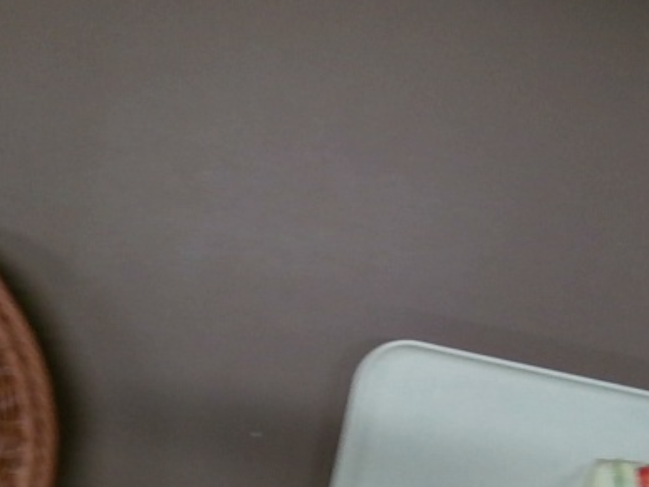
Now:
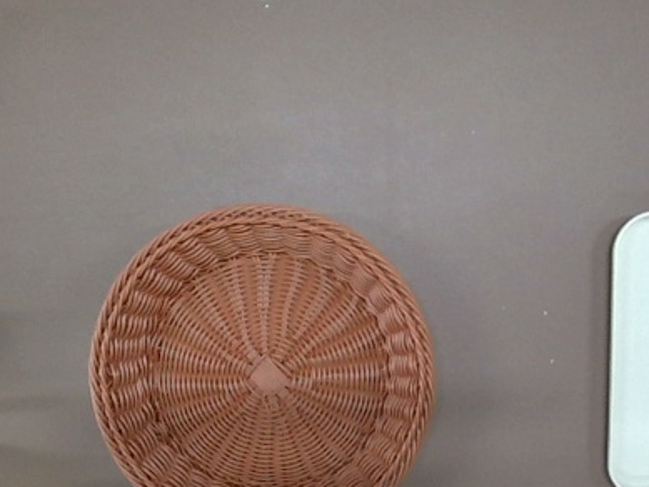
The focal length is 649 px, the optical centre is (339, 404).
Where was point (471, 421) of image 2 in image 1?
out of view
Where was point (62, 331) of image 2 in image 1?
out of view
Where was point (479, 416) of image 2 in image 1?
out of view
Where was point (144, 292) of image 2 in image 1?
out of view
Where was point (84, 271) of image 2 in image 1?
out of view
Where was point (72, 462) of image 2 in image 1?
out of view
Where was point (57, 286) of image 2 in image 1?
out of view
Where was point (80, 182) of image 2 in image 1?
out of view
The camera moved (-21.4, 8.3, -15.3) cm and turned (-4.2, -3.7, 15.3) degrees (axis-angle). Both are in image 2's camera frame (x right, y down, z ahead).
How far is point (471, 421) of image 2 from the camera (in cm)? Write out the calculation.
Match in image 1: out of view, so can't triangulate
Depth by eye ~ 61.2 cm
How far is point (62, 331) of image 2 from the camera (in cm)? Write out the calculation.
Match in image 1: out of view, so can't triangulate
Depth by eye ~ 59.2 cm
